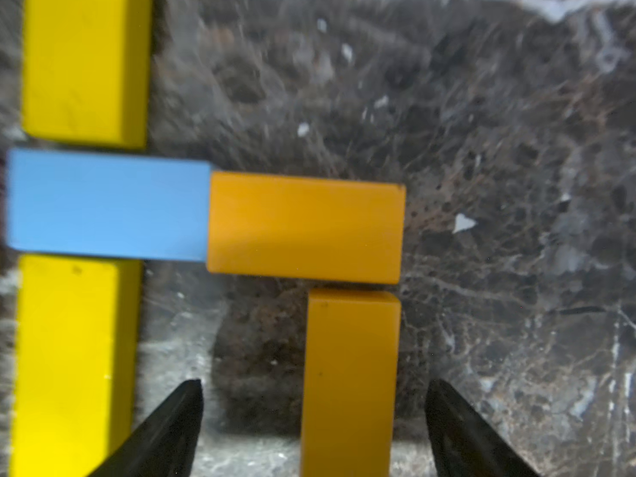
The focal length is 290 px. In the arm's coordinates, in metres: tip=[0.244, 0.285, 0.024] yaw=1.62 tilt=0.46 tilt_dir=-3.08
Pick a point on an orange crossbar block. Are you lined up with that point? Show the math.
Orange crossbar block: pixel (288, 226)
Spot straight below the gripper: (313, 391)
Gap right in the image ≈ -0.009 m
Gap up in the image ≈ 0.050 m
Image right, in the arm's axes = (cos(yaw), sin(yaw)) = (cos(1.62), sin(1.62)) = (-0.049, 0.999)
Image up, in the arm's axes = (-sin(yaw), cos(yaw)) = (-0.999, -0.049)
Move = gap right · image right + gap up · image up = -0.009 · (-0.049, 0.999) + 0.050 · (-0.999, -0.049) = (-0.050, -0.011) m
New position = tip + move = (0.244, 0.285) + (-0.050, -0.011) = (0.194, 0.274) m
Length of the move = √((-0.050)² + (-0.011)²) = 0.051 m
Lined up (within 0.02 m)? 0.051 ≥ 0.02, so no
